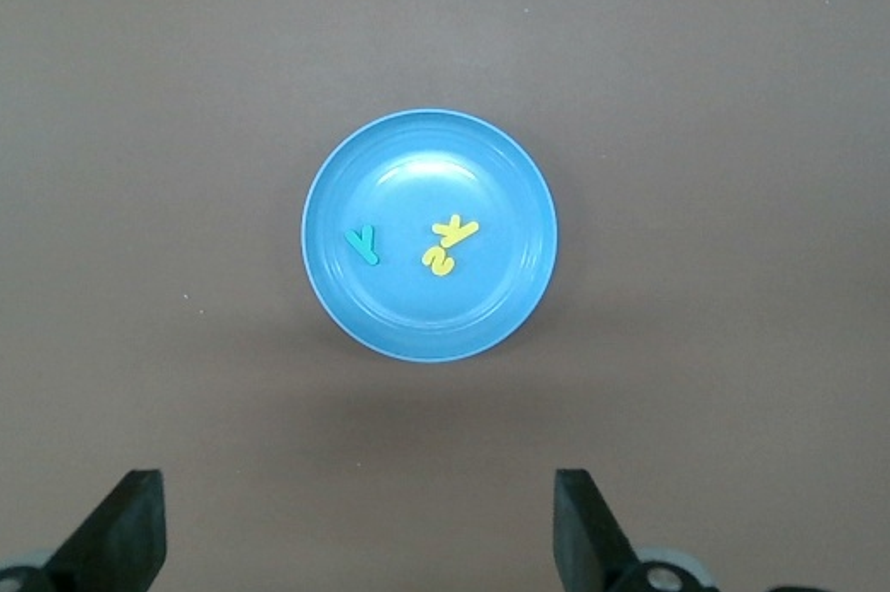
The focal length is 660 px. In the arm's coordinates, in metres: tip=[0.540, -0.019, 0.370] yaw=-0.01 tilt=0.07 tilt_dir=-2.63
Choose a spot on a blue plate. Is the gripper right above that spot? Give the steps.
Blue plate: pixel (429, 226)
Spot straight below the gripper: (417, 255)
Error right in the image ≈ 0.010 m
Error up in the image ≈ 0.023 m
Image right, in the arm's axes = (cos(yaw), sin(yaw)) = (cos(-0.01), sin(-0.01)) = (1.000, -0.010)
Image up, in the arm's axes = (-sin(yaw), cos(yaw)) = (0.010, 1.000)
Move = error right × image right + error up × image up = 0.010 × (1.000, -0.010) + 0.023 × (0.010, 1.000) = (0.010, 0.023) m
Target = tip + move = (0.540, -0.019) + (0.010, 0.023) = (0.550, 0.004) m
Length of the move = √(0.010² + 0.023²) = 0.025 m
Lined up (within 0.02 m)? 0.025 ≥ 0.02, so no
